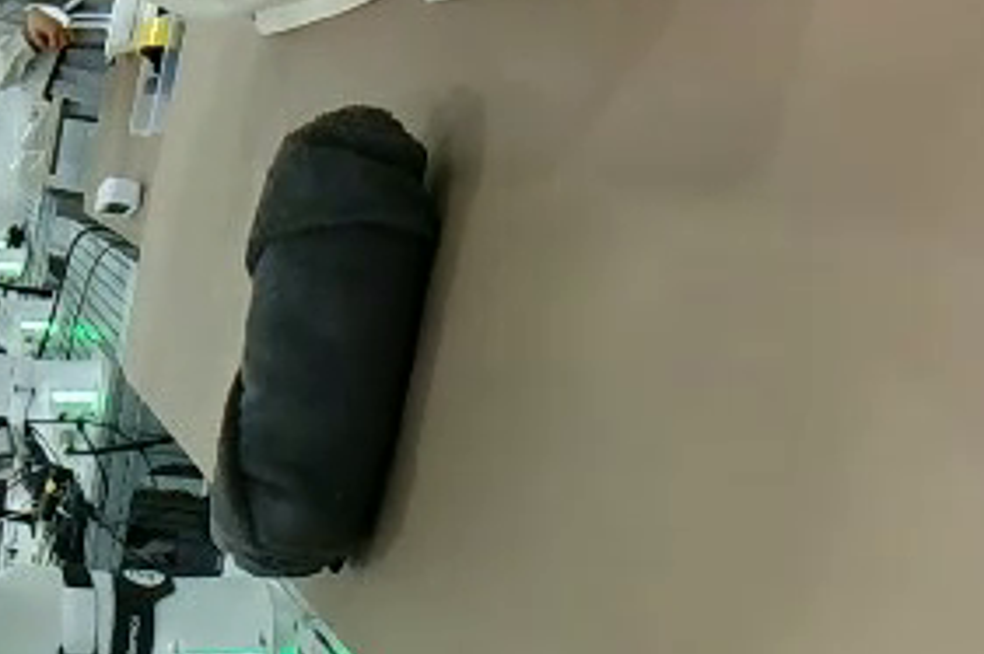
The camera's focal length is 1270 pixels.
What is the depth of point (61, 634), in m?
1.09
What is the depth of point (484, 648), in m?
0.47
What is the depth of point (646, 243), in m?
0.41
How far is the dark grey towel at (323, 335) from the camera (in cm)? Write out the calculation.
Real size ≈ 21.6 cm
Endpoints: (276, 576), (369, 110)
Size in the image = sqrt((369 - 276)^2 + (576 - 110)^2) = 475 px
Distance = focal length * real size / size in the image = 1270 * 21.6 / 475 = 57.8 cm
